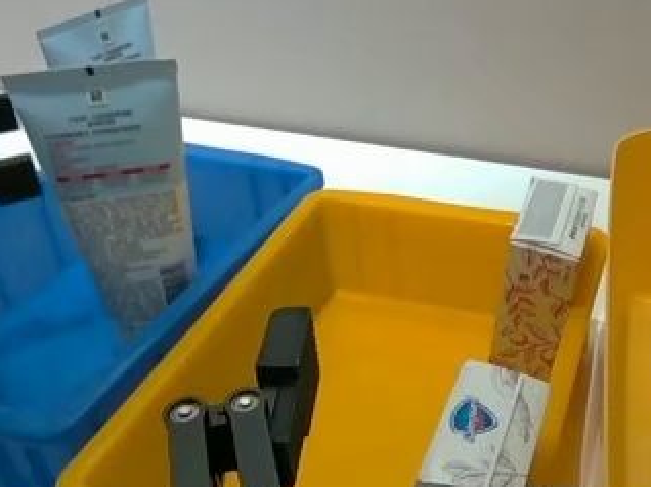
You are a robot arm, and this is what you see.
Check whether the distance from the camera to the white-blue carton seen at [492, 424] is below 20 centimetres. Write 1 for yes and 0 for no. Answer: 0
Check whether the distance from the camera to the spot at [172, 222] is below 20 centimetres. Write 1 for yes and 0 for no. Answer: 0
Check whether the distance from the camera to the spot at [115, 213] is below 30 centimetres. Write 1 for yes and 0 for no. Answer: 0
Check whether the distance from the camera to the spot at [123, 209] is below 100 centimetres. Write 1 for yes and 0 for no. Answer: 1
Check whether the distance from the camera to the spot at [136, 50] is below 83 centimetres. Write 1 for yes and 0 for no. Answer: 1
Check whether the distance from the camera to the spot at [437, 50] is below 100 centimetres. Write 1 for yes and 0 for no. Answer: 1
